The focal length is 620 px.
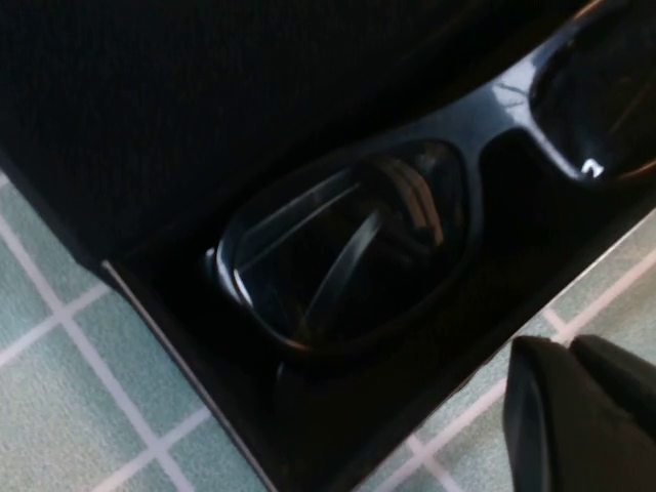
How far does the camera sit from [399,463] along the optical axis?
0.143 m

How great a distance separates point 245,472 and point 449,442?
0.155ft

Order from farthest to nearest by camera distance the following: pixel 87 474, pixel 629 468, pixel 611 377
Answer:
1. pixel 87 474
2. pixel 611 377
3. pixel 629 468

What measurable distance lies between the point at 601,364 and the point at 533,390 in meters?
0.014

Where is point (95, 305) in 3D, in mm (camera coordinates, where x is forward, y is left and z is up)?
(151, 56, -13)

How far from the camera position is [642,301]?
0.504ft

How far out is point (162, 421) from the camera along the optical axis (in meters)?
0.144

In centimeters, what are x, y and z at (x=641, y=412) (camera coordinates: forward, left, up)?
(8.9, -4.5, -2.2)

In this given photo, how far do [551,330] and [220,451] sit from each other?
84 mm

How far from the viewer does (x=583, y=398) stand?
9.1 cm

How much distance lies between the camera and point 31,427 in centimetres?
14.4

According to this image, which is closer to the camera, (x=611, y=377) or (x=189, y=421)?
(x=611, y=377)

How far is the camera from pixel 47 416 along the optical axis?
0.473ft

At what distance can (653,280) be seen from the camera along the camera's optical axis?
0.155m

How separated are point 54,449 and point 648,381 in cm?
12.3

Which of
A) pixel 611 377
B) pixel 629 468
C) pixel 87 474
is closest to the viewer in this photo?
pixel 629 468

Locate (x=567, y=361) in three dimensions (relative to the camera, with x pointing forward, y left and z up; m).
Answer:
(0.103, -0.040, -0.018)

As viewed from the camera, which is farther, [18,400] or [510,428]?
[18,400]

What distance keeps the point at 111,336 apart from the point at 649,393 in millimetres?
114

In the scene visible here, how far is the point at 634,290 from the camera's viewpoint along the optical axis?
0.507ft

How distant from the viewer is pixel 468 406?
14.6 cm

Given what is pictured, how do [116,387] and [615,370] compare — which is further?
[116,387]

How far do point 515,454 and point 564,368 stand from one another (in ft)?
0.068
